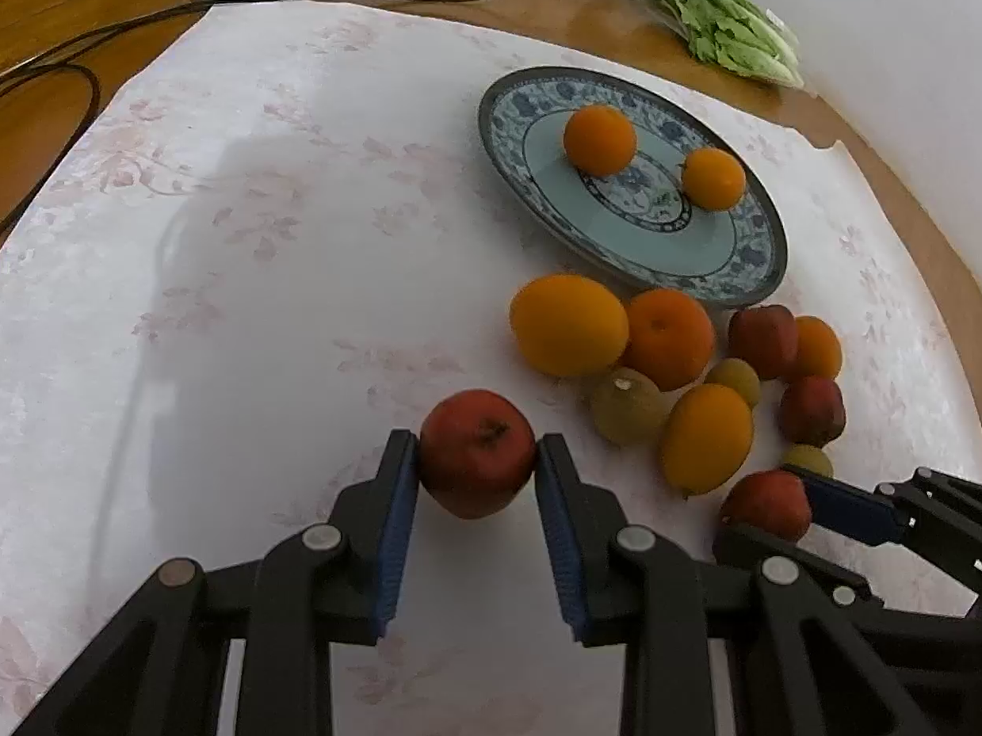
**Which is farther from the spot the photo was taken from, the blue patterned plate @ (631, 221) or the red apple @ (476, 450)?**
The blue patterned plate

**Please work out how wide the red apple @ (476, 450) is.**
1.1 inches

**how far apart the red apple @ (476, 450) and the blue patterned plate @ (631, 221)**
6.0 inches

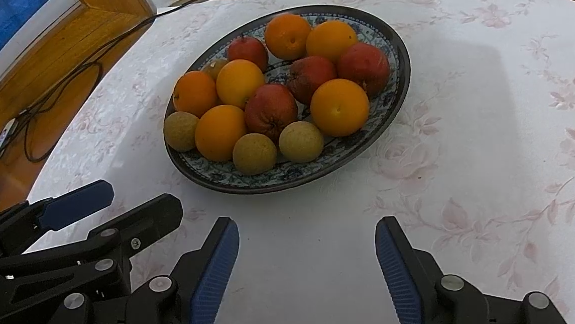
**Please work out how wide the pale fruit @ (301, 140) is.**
0.9 inches

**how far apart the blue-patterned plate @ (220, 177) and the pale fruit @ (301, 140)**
2.1 inches

